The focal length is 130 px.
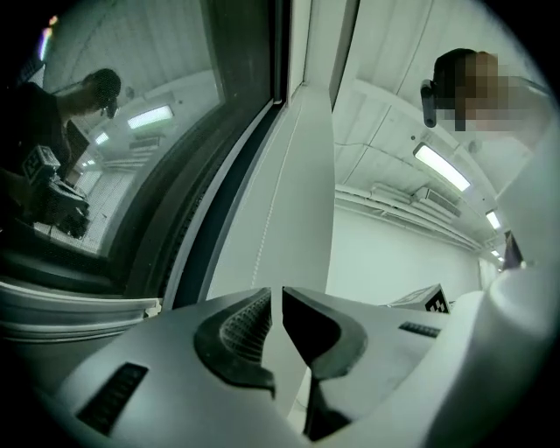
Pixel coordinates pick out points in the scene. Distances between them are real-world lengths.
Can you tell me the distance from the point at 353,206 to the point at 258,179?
2.37 m

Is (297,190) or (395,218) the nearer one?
(297,190)

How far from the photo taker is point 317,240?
0.28 m

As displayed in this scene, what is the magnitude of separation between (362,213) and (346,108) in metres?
1.77

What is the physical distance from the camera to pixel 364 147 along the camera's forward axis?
1.48 metres

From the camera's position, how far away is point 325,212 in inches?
12.07

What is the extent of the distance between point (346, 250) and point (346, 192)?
963mm

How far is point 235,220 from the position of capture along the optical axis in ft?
0.98

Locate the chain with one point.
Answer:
[259,255]

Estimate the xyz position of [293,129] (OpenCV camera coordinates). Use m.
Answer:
(0.053, -0.378, 0.459)

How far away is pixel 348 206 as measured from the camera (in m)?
2.25

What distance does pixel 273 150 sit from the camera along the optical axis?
403 millimetres

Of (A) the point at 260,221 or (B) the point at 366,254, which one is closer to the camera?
(A) the point at 260,221

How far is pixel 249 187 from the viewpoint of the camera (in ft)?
1.11

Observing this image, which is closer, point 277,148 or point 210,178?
point 210,178

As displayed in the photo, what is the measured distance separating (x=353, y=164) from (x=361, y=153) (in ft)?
0.77

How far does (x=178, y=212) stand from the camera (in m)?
0.20

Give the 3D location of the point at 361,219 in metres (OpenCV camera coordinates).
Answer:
(1.504, -0.084, 2.212)
